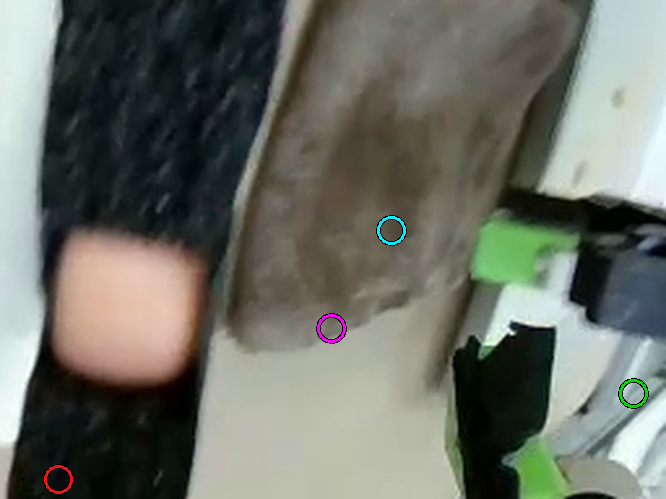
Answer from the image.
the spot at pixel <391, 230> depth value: 411 mm.
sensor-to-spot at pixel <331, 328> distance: 400 mm.
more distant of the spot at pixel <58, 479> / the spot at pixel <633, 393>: The spot at pixel <633, 393>.
